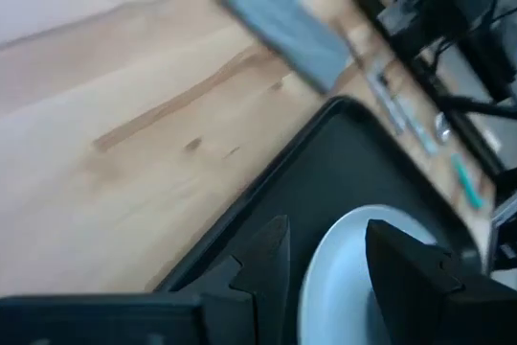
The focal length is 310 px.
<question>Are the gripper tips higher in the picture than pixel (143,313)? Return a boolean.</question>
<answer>True.</answer>
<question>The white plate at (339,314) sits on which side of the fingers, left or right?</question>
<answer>Right.</answer>
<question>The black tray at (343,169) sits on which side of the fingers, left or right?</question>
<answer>Right.</answer>
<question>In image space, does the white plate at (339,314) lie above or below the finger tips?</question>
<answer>Below.</answer>
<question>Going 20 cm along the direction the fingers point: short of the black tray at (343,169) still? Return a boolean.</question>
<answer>True</answer>
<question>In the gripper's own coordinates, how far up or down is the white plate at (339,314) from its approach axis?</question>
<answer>Down: 7.3 in.</answer>
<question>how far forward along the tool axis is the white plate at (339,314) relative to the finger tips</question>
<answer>5.9 in.</answer>
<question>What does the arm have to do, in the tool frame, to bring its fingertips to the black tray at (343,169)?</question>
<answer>Right: 1.7 in; down: 2.9 in; forward: 11.2 in.</answer>
